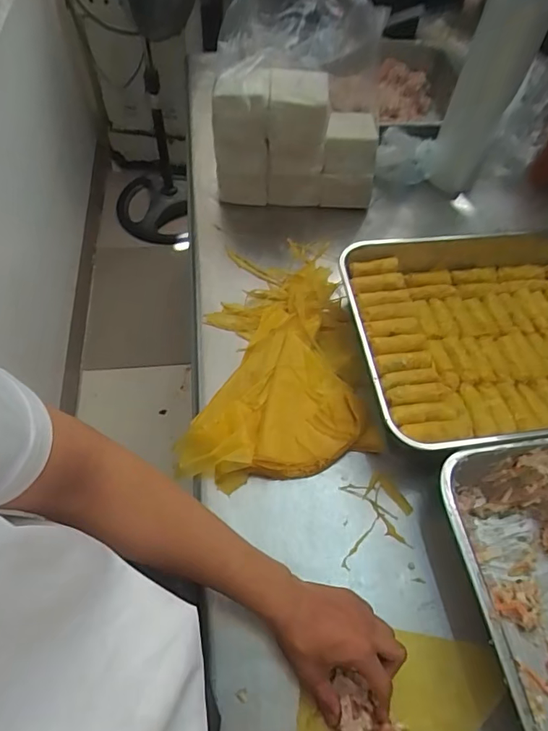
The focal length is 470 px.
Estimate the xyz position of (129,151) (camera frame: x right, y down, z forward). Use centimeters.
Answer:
(-70.2, -103.4, 226.4)

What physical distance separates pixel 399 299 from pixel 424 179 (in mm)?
373

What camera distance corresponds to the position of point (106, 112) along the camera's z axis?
212.1 centimetres

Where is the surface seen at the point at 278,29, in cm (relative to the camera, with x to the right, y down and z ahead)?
(0.8, -55.8, 77.7)

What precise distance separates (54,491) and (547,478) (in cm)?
51.7

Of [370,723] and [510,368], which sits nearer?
[370,723]

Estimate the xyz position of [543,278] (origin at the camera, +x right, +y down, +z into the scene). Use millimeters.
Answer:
(445, -144, 772)

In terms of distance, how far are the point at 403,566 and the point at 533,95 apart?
1012 mm

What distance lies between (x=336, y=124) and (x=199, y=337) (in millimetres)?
451

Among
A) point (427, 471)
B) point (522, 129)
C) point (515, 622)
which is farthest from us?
point (522, 129)

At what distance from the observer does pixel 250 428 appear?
0.602 m

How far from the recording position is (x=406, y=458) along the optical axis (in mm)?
606

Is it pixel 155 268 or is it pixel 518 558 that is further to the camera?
pixel 155 268

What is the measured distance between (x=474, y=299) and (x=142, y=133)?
1911 mm

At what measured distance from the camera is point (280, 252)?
32.43 inches

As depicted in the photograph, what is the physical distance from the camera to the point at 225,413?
2.021ft

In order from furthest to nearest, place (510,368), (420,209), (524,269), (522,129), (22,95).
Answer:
1. (22,95)
2. (522,129)
3. (420,209)
4. (524,269)
5. (510,368)

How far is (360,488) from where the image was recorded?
1.938 ft

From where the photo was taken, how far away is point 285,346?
2.200 feet

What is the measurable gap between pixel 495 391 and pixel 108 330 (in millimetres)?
2113

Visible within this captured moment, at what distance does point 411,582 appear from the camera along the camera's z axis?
53.0 cm

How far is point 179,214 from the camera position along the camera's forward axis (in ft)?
6.932

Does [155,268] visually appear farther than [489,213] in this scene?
Yes
